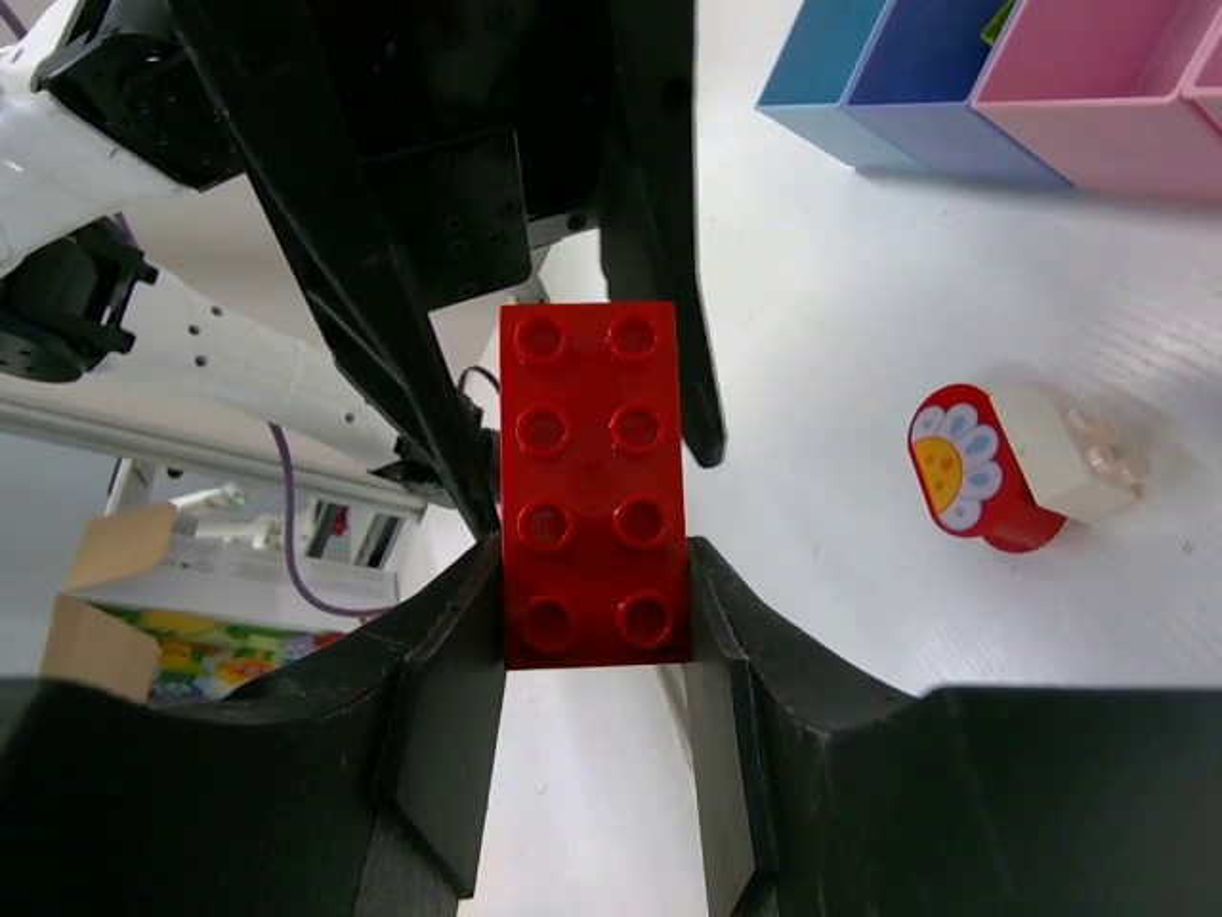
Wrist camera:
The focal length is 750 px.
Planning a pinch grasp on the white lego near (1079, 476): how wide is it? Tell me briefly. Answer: Close to 3.4 centimeters.
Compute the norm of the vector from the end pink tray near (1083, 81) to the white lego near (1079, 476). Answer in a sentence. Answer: It comes to 15.2 centimeters.
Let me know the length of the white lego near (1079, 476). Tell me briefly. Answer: Best guess, 4.8 centimeters.
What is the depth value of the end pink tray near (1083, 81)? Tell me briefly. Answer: Close to 27.5 centimeters.
